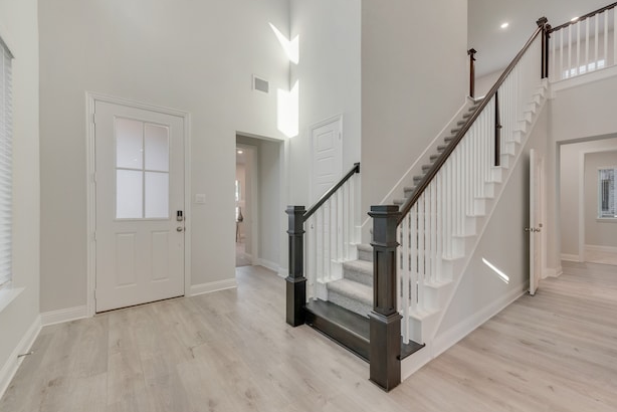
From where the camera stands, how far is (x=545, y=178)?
13.7 ft

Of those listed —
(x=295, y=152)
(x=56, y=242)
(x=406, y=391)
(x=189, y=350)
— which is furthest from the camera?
(x=295, y=152)

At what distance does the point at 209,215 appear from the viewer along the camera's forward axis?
3.64m

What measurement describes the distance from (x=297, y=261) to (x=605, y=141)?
23.5 ft

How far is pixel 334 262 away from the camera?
9.57ft

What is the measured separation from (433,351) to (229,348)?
1.58m

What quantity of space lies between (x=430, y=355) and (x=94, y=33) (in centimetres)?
434

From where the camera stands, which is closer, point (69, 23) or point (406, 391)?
point (406, 391)

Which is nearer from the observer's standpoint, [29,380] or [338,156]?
[29,380]

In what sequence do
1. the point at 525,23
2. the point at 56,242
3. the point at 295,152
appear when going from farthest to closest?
1. the point at 525,23
2. the point at 295,152
3. the point at 56,242

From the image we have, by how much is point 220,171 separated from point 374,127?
206cm

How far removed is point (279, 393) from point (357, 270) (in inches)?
52.3

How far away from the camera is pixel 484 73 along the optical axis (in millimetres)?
7264

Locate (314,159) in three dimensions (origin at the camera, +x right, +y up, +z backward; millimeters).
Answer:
(84, 665, -3915)

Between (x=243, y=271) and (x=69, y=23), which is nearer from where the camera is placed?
(x=69, y=23)

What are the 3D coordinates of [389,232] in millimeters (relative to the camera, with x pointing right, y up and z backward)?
(503, -164, -1695)

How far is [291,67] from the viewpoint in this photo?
436 cm

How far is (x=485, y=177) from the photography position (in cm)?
279

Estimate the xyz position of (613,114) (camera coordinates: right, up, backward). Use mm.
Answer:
(4176, 1259, -3693)

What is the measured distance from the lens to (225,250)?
12.4 feet

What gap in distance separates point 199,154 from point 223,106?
2.47ft

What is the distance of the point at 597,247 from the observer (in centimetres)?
648

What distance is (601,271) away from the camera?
14.7ft
